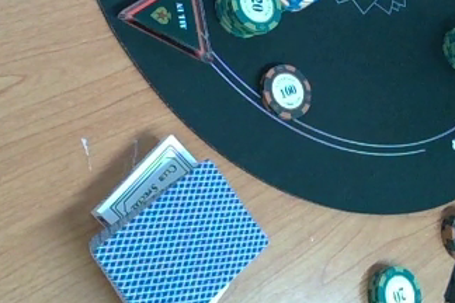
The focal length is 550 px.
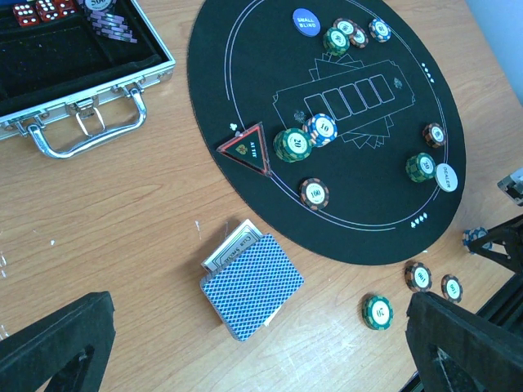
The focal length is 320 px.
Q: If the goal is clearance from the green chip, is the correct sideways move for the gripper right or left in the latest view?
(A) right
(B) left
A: (B) left
